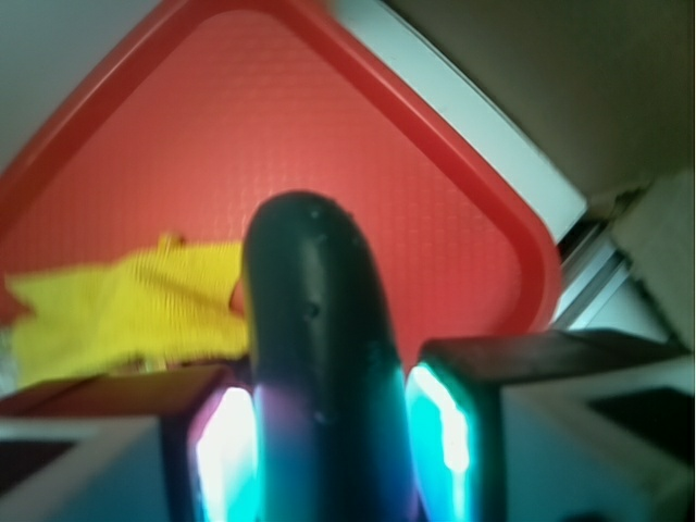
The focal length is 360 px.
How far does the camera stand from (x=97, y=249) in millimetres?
217

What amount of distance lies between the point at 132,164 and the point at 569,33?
250mm

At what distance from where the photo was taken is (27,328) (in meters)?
0.199

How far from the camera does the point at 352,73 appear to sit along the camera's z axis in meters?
0.216

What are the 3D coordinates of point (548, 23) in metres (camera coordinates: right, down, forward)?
(0.107, -0.119, 0.162)

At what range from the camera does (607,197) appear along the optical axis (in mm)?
217

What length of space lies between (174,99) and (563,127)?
0.781 ft

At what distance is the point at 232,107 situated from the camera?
0.219 metres

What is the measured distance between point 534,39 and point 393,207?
0.116 m

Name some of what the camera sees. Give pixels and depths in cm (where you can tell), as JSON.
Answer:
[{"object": "yellow cloth", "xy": [121, 310], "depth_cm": 16.2}, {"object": "plastic pickle", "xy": [314, 360]}]

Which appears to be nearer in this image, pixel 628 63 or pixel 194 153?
pixel 628 63

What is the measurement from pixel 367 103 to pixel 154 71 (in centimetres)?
13.5

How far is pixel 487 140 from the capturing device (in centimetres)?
23.1

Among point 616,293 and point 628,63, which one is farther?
point 616,293

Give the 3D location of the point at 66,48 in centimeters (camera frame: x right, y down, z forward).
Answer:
(-16.0, -13.2, 19.8)

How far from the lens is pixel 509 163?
0.760 ft

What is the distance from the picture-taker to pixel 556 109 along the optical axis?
0.652ft
